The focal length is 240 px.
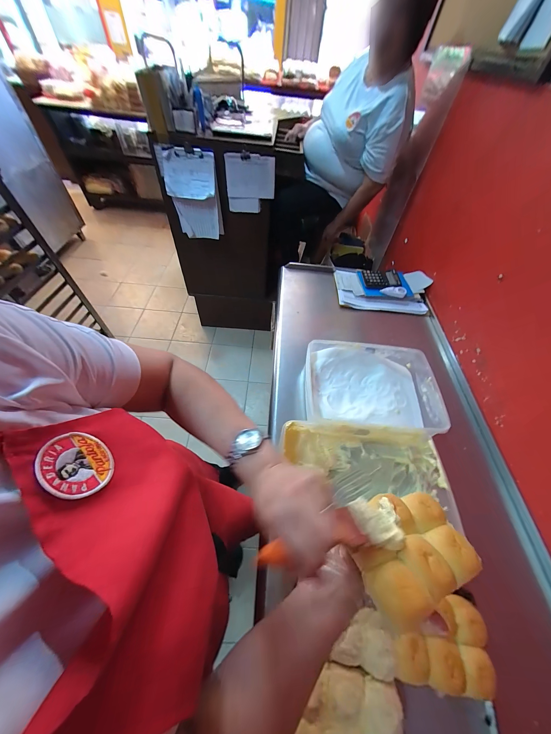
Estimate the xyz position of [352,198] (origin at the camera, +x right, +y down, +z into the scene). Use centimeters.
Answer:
(38.2, -83.6, 119.7)

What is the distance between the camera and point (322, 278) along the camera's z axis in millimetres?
990

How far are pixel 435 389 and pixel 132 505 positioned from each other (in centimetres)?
69.3

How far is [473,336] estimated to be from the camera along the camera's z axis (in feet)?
2.501

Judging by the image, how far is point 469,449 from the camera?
2.344 ft

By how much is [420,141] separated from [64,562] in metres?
1.665

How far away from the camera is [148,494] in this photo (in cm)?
20.0

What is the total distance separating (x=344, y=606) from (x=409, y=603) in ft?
0.263

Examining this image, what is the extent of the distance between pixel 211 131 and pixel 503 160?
116.7cm

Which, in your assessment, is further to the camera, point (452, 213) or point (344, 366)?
point (452, 213)

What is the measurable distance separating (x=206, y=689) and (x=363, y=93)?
167.1 centimetres

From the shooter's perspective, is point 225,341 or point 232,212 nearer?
point 232,212

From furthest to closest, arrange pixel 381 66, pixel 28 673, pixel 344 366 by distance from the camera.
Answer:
pixel 381 66 > pixel 344 366 > pixel 28 673

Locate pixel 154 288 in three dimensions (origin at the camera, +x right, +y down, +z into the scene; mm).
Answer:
(-1070, -693, 2122)

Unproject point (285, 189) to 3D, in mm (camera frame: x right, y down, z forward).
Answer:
(45, -832, 1126)

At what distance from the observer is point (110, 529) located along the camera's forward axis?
0.167 metres

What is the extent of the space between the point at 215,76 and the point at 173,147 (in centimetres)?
115.4

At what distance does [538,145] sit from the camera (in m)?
0.718

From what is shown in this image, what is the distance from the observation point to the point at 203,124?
3.786ft

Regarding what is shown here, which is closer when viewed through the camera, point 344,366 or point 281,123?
point 344,366

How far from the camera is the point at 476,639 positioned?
389mm

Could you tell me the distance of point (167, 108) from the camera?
3.461 feet

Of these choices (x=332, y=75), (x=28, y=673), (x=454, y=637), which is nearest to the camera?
(x=28, y=673)
